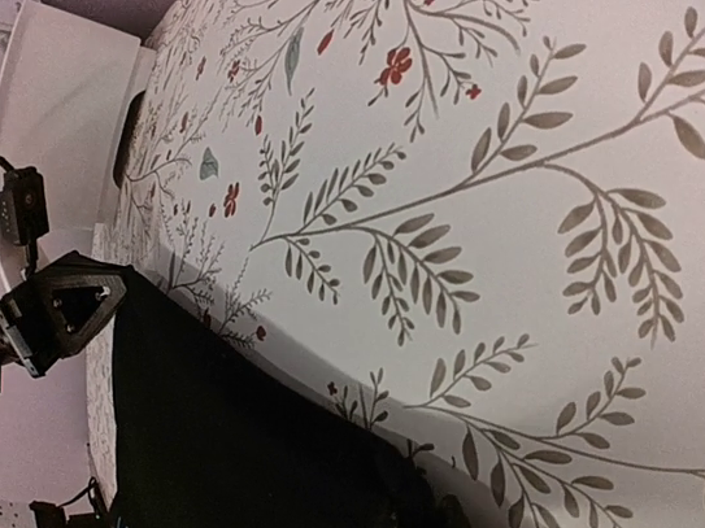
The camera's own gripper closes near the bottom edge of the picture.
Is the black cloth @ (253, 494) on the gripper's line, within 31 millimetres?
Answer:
No.
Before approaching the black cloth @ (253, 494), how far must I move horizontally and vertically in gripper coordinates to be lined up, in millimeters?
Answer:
Left 59 millimetres, down 41 millimetres.
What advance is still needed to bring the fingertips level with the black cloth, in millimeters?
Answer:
33 millimetres.
